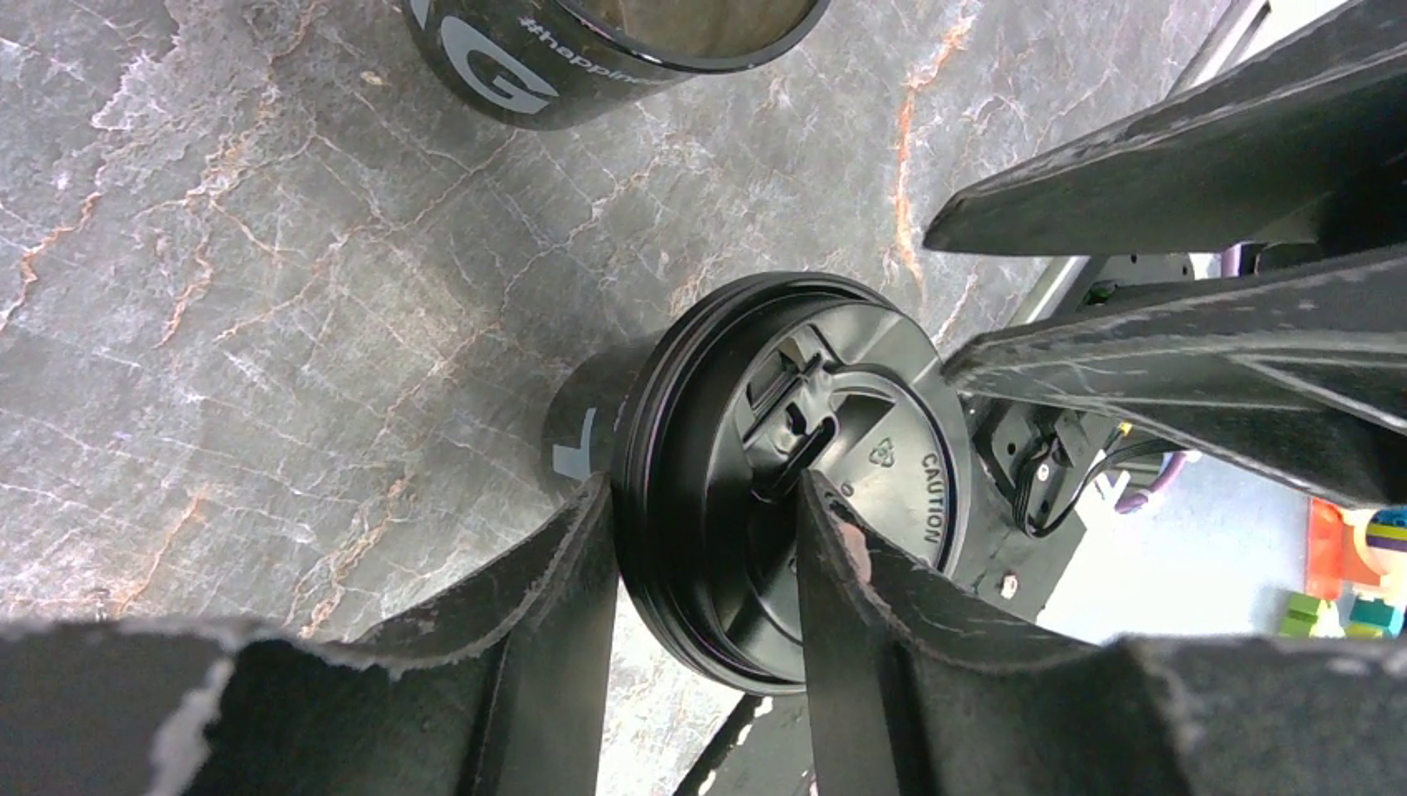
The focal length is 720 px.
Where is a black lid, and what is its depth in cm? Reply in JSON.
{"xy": [788, 385], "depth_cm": 13.4}
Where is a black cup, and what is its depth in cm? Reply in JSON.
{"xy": [545, 62], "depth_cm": 14.4}
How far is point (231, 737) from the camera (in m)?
0.03
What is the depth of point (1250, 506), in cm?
48.7
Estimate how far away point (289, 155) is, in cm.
17.8
